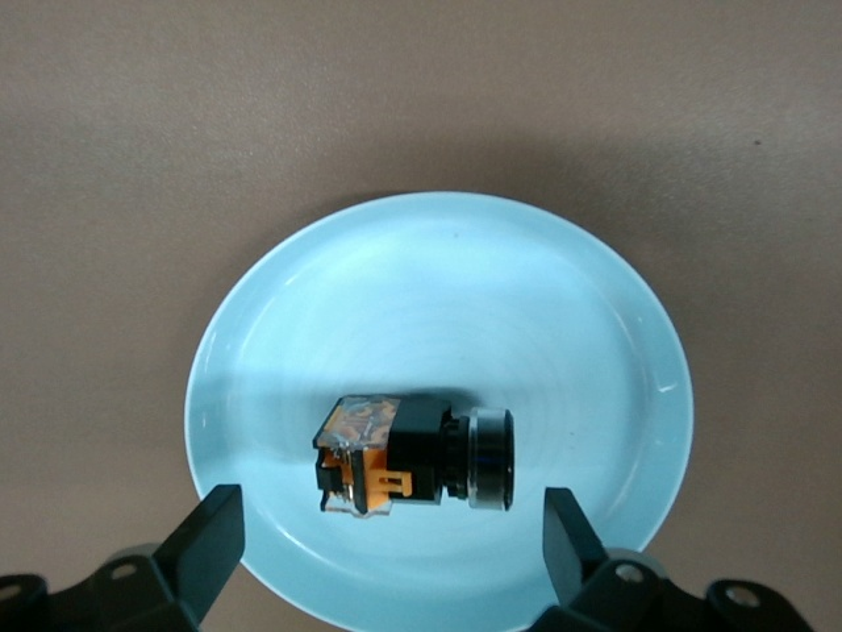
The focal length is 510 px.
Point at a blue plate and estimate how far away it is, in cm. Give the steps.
Position in the image: (466, 296)
Edge pixels: (186, 412), (691, 412)
Span in pixels = 691 - 186 = 505 px
True span: about 18.2 cm
Depth = focal length * true span / span in pixels = 510 * 18.2 / 505 = 18.4 cm
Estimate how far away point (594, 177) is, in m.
0.179
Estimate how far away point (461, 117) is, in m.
0.172
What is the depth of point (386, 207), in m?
0.166
